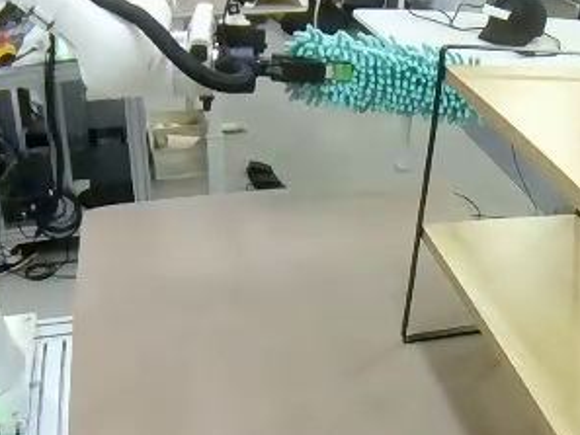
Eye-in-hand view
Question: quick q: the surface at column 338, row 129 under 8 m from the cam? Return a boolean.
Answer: true

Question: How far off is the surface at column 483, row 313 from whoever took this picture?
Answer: 61.2 cm

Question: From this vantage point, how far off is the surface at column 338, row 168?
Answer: 322.4 cm

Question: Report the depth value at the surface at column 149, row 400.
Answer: 74.2 cm

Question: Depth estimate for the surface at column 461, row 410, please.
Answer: 72.3 cm

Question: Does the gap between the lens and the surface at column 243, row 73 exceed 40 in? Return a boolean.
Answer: false

